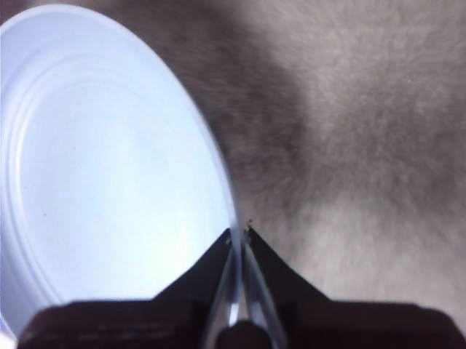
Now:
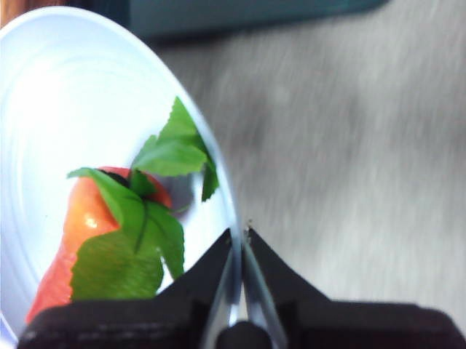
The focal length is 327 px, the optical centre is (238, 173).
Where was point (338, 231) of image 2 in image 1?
[347, 253]
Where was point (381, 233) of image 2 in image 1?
[407, 263]
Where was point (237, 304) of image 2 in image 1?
moved
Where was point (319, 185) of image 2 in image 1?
[326, 189]
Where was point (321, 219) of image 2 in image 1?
[325, 236]
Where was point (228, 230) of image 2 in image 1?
on the gripper
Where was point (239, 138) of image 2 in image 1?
[220, 116]
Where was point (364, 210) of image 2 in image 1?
[386, 230]
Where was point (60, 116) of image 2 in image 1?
out of view
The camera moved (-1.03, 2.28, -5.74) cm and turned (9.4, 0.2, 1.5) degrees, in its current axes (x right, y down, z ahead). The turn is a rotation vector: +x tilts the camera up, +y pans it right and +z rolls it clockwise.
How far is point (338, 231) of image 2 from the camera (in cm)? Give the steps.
Match in image 1: (347, 253)
Lens distortion: small
Without the rotation = (347, 253) rotated by (-9.4, -0.2, -1.5) degrees = (355, 310)
Disparity in y = 310 - 231 = 79 px
Pixels from centre = 310 - 173 = 137 px
Depth = (focal length * move down - pixels from centre * move ahead) / disparity = (327 * 2.28 - 137 * (-5.74)) / 79 = (745.56 - (-786.38)) / 79 = 1531.94 / 79 = 19.4 cm
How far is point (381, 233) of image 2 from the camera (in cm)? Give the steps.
Match in image 1: (407, 263)
Lens distortion: small
Without the rotation = (407, 263) rotated by (-9.4, -0.2, -1.5) degrees = (419, 319)
Disparity in y = 319 - 233 = 86 px
Pixels from centre = 319 - 173 = 146 px
Depth = (focal length * move down - pixels from centre * move ahead) / disparity = (327 * 2.28 - 146 * (-5.74)) / 86 = (745.56 - (-838.04)) / 86 = 1583.6 / 86 = 18.4 cm
